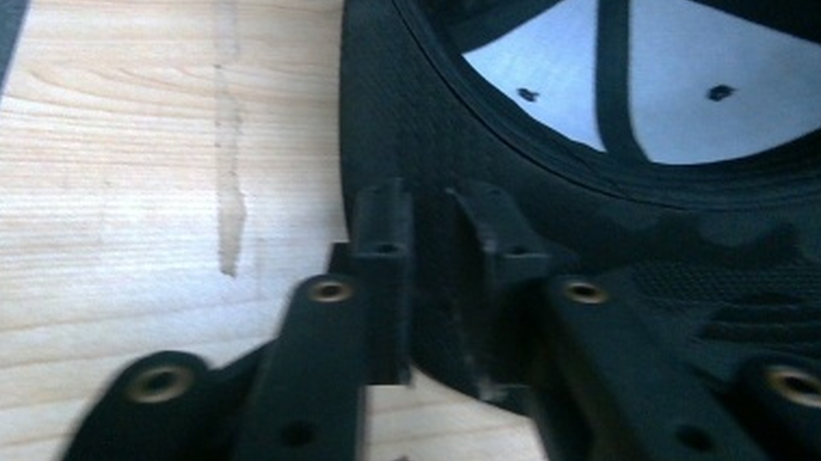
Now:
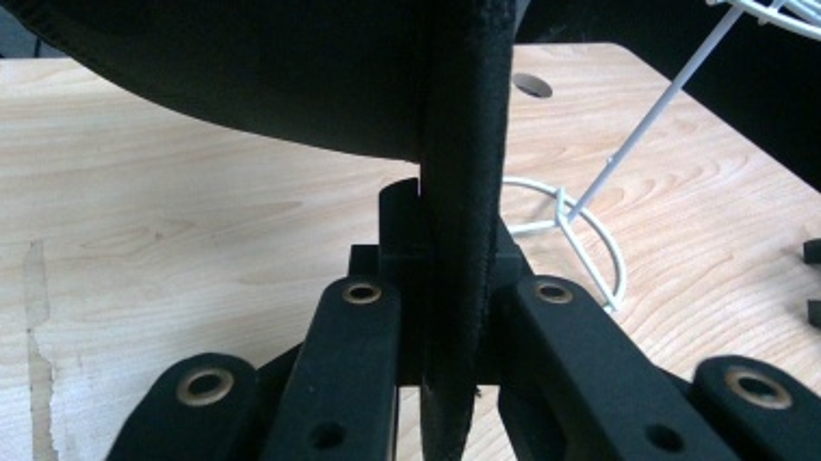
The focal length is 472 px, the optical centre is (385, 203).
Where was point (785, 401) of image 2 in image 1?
on the gripper
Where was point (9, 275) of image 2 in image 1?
[199, 9]
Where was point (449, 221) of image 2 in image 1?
on the gripper
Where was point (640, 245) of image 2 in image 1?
out of view
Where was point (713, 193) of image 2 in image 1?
out of view
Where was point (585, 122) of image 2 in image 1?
out of view
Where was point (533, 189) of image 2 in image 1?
out of view
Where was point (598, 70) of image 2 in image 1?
out of view
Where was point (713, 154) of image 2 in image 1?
out of view
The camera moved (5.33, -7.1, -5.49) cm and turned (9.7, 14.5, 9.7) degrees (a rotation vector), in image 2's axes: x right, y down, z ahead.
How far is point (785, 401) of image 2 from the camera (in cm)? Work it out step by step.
Same point in image 1: it moves with the camera, so can't triangulate
Depth ≈ 5.5 cm
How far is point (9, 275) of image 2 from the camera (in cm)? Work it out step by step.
Same point in image 1: (199, 9)
Lens distortion: small
With the camera's turn undone = (199, 9) rotated by (-9.7, -14.5, -9.7) degrees = (29, 123)
Disparity in y = 123 - 275 = -152 px
Pixels from centre = 123 - 203 = -80 px
Depth = (focal length × move down - pixels from centre × move ahead) / disparity = (472 × (-7.1) - (-80) × (-5.49)) / (-152) = (-3351.2 - 439.2) / (-152) = -3790.4 / (-152) = 24.9 cm
